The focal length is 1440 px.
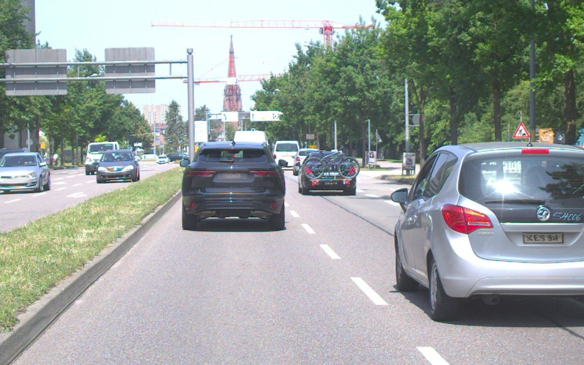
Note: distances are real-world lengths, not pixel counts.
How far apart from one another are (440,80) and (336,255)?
38487 mm

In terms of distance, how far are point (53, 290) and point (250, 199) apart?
41.5 ft

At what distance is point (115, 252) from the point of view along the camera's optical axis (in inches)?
736

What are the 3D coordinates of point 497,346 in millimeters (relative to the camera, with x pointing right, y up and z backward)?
(1606, -1279, -11355)

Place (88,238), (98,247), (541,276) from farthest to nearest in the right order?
(88,238) → (98,247) → (541,276)

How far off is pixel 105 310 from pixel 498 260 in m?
3.90

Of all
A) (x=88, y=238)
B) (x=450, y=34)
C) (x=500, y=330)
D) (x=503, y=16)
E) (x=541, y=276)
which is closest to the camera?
(x=541, y=276)

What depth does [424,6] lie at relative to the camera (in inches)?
1961

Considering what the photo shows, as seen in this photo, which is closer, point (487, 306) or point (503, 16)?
point (487, 306)

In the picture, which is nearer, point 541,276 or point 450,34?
point 541,276

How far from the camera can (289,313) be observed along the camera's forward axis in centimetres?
1343

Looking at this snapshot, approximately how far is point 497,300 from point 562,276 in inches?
21.8

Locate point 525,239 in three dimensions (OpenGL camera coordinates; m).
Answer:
(1.89, -0.46, -11.72)

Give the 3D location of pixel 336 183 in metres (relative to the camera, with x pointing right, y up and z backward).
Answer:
(1.39, -0.04, -44.95)

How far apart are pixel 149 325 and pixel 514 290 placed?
10.4ft

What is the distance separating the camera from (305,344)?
1133 centimetres

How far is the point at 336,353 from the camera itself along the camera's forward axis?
1078 centimetres

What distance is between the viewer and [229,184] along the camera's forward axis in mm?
25541

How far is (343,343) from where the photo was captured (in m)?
11.4

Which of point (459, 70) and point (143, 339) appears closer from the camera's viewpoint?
point (143, 339)

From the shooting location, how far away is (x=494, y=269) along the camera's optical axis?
11679 mm

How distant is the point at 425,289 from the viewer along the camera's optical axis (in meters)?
14.7

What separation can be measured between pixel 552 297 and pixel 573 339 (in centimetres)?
41
